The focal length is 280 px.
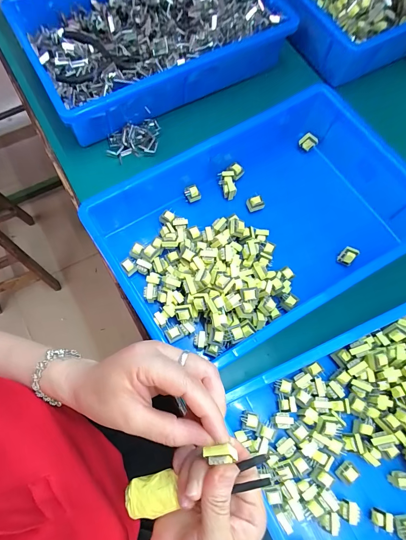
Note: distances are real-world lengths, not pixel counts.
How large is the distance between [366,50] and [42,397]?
0.605 metres

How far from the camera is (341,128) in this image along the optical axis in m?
0.448

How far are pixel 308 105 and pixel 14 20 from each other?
1.500ft

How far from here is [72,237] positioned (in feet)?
3.811

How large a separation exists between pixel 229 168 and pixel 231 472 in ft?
1.226

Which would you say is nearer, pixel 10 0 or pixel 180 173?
pixel 180 173

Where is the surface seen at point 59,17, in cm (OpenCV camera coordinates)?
(-23.8, -38.5, 51.7)

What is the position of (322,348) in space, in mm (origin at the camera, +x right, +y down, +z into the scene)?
(116, 85, 292)

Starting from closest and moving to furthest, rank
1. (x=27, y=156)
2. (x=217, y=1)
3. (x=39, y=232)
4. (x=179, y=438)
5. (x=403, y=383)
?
(x=179, y=438) → (x=403, y=383) → (x=217, y=1) → (x=39, y=232) → (x=27, y=156)

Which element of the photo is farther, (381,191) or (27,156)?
(27,156)

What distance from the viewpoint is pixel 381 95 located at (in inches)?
22.99

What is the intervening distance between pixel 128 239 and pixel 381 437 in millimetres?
383

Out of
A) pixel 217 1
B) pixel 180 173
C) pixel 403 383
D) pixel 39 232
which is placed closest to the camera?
pixel 403 383

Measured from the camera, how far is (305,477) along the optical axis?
0.903 ft

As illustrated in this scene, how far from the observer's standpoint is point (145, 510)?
0.187 meters

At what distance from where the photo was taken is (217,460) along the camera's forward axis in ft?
0.561

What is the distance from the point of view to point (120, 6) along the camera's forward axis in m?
0.520

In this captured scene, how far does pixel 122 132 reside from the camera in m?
0.457

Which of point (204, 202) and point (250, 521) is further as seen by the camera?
point (204, 202)

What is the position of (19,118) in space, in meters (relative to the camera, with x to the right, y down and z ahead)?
(-0.832, -0.640, 1.324)

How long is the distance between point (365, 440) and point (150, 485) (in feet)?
0.778

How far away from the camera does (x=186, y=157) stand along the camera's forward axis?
1.250 ft

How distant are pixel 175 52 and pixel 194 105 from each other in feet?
0.227
